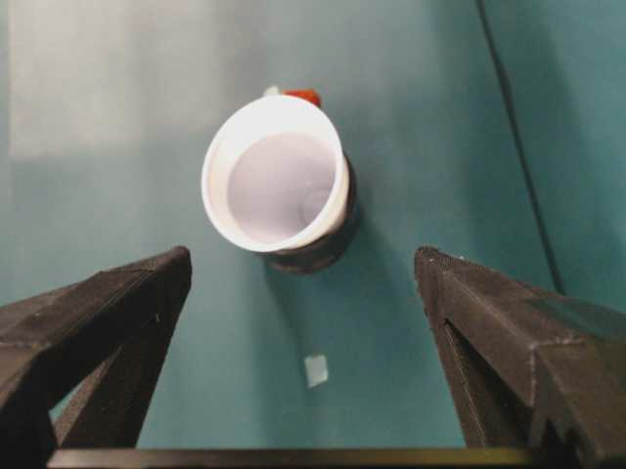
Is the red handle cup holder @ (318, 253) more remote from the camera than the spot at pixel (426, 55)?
No

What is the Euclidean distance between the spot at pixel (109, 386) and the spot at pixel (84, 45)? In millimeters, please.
That's roughly 414 mm.

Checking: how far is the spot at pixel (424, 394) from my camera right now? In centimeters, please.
36.0 cm.

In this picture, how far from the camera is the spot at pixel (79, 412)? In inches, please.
I'd estimate 3.5 in.

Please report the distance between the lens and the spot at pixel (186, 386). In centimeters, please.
The spot at pixel (186, 386) sits about 37.2 cm away.

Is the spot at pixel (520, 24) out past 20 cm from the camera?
Yes

